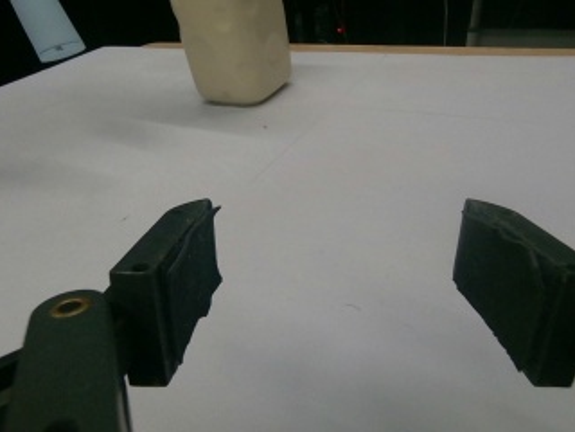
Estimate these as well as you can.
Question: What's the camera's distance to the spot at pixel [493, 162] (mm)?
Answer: 237 millimeters

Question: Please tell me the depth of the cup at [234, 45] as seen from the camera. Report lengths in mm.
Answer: 331 millimeters

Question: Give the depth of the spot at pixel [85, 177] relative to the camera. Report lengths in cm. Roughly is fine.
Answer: 31 centimeters

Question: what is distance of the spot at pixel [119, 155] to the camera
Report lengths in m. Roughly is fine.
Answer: 0.33 meters

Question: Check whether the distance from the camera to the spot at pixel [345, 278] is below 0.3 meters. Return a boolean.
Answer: true

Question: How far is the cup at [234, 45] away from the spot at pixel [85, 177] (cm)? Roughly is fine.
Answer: 16 centimeters

